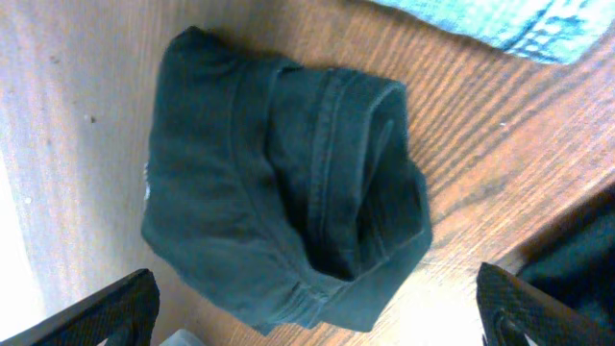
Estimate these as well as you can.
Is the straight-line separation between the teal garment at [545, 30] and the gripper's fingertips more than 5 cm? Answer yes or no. Yes.
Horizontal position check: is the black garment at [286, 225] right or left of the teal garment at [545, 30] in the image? Left.
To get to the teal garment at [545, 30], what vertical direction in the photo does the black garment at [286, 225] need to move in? Up.
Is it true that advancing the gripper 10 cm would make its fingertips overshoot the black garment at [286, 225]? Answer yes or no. Yes.
